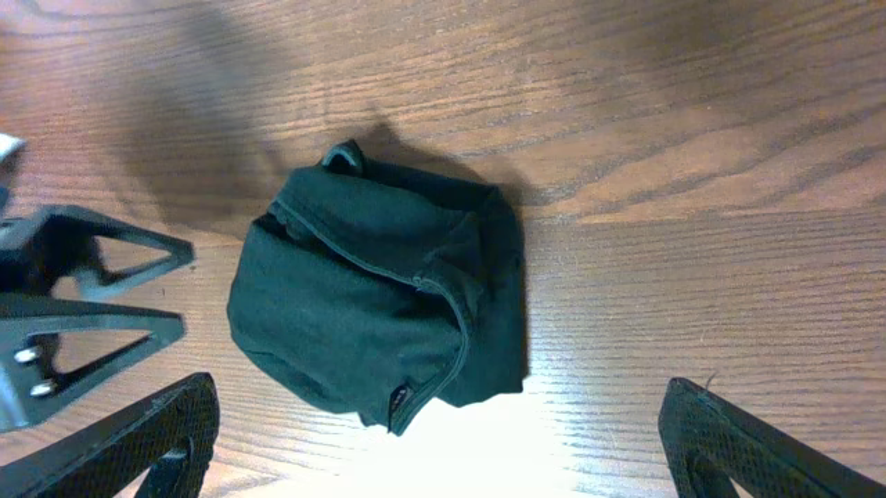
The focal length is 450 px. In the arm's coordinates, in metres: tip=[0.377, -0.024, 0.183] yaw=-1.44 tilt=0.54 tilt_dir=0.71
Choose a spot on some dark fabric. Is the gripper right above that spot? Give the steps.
Dark fabric: pixel (377, 302)
Spot straight below the gripper: (536, 307)
Offset right in the image ≈ -0.076 m
Offset up in the image ≈ 0.007 m
Image right, in the arm's axes = (cos(yaw), sin(yaw)) = (cos(-1.44), sin(-1.44)) = (0.130, -0.991)
Image up, in the arm's axes = (-sin(yaw), cos(yaw)) = (0.991, 0.130)
Move = offset right × image right + offset up × image up = -0.076 × (0.130, -0.991) + 0.007 × (0.991, 0.130) = (-0.003, 0.076) m
New position = tip + move = (0.377, -0.024) + (-0.003, 0.076) = (0.374, 0.052) m
Distance to move = √((-0.003)² + 0.076²) = 0.076 m
Lined up (within 0.02 m)? 0.076 ≥ 0.02, so no
